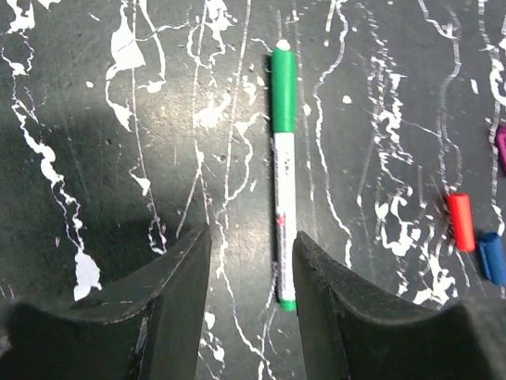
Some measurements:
In the camera image, the blue cap located at (489, 243) is absent from which side of the green cap located at (284, 69): left or right? -> left
Which of the green cap located at (284, 69) or the blue cap located at (489, 243) could be slid left, as the camera sees it, without getting any closer to the other? -> the green cap
Treating the image as a 2D array with row 0 at the bottom, is the green cap located at (284, 69) in a higher-numbered row than the blue cap located at (489, 243)? -> yes
Which way, left or right, should a helper shove the red cap located at (459, 202), as seen by the camera, so the gap between it and the gripper shrinks? -> left
